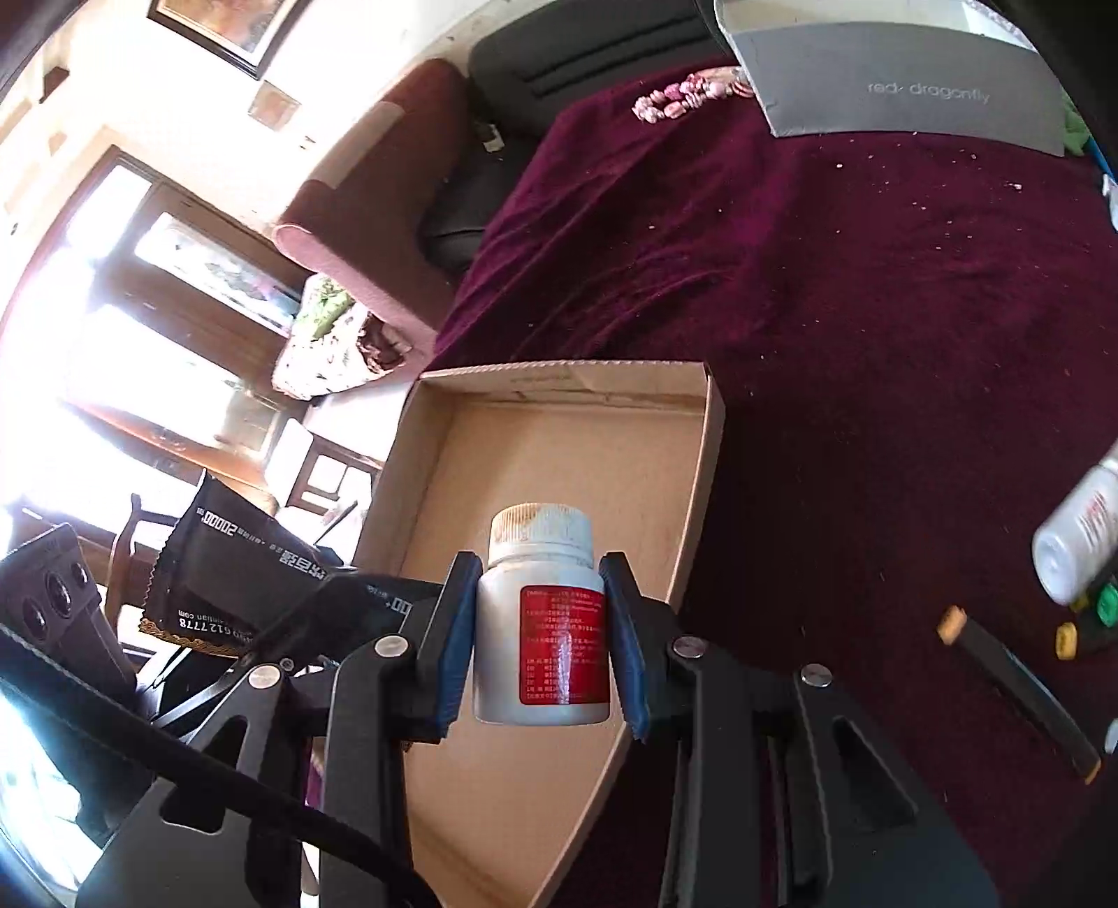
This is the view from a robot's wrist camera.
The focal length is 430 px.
Prompt: For a two-finger grasp, how wide is the white bottle seen at (541, 647) (millimeters)?
Response: Probably around 30 mm.

Prompt: How far off is the cardboard box seen at (619, 443) from whoever took this picture (millimeters)?
Response: Approximately 219 mm.

